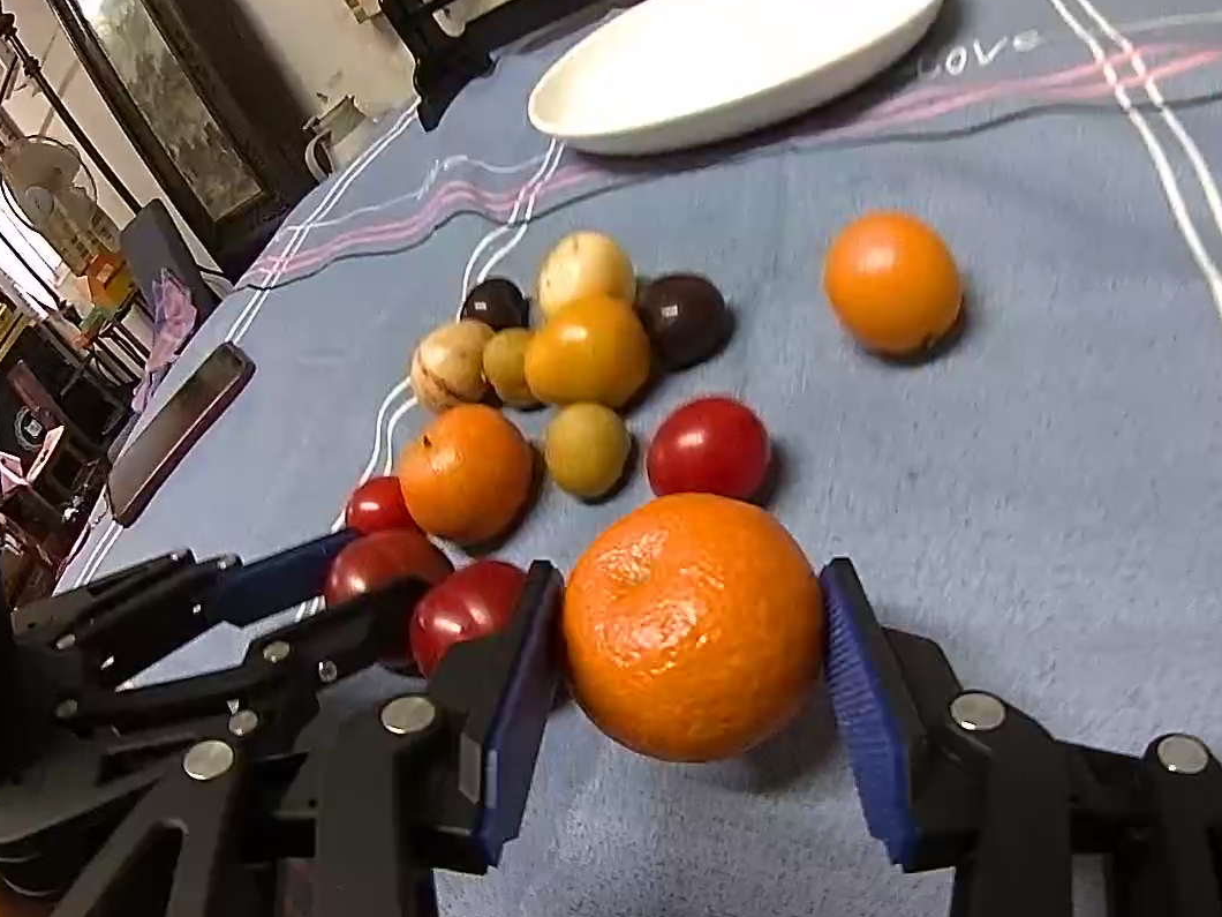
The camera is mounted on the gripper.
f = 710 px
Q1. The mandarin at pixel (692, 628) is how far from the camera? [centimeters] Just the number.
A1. 9.9

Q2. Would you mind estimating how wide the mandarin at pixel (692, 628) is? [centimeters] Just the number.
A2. 4.1

